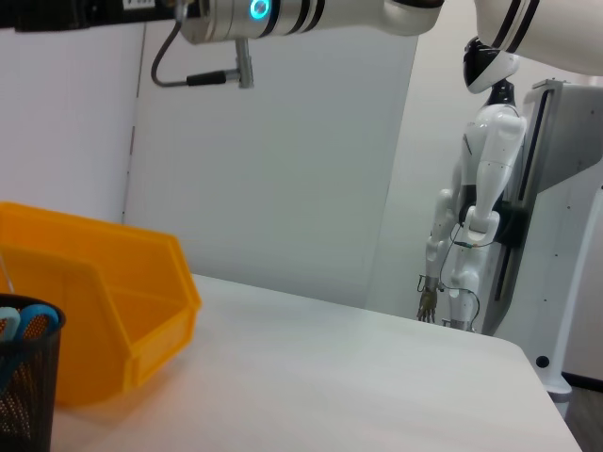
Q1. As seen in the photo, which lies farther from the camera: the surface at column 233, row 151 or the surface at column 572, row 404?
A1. The surface at column 572, row 404.

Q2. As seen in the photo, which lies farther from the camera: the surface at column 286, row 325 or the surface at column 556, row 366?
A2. The surface at column 556, row 366.

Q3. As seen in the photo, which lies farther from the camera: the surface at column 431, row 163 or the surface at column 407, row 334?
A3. The surface at column 431, row 163.

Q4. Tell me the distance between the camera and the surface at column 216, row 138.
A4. 87.0 cm.

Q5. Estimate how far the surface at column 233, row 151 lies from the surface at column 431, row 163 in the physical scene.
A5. 179.7 cm.

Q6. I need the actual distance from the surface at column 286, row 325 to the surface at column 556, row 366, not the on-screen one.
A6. 157.1 cm.

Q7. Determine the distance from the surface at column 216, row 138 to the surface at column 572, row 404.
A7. 221.7 cm.

